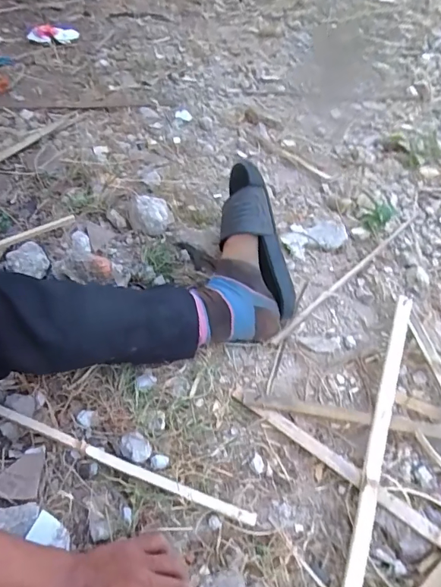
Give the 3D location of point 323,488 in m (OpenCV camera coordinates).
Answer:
(0.124, 0.243, 0.549)

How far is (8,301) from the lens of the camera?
17.96 inches

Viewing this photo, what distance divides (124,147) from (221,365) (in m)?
0.60

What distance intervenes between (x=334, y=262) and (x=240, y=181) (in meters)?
0.26

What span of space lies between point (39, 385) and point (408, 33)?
1.71 metres

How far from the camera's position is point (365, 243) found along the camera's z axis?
2.823ft

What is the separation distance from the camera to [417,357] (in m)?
0.71

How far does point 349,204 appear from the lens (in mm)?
912

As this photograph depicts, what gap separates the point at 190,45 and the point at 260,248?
102.6 cm

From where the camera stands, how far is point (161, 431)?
1.752ft

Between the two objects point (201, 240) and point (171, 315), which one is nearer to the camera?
point (171, 315)

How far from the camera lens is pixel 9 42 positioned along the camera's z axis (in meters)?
1.29

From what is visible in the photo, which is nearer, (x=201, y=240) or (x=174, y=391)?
(x=174, y=391)

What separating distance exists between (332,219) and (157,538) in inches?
25.91

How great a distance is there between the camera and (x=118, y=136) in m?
1.00

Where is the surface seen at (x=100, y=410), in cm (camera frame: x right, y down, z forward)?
(-15.7, 15.2, 53.8)

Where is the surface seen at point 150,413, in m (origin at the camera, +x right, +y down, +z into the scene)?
(-0.093, 0.156, 0.545)

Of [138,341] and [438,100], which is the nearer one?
[138,341]

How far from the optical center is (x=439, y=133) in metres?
1.17

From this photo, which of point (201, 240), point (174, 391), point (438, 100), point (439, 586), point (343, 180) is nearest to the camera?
point (439, 586)

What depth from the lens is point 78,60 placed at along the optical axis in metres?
1.24

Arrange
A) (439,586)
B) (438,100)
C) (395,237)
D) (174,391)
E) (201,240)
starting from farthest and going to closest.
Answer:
(438,100) > (395,237) > (201,240) > (174,391) > (439,586)

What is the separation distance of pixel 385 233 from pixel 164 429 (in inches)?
23.31
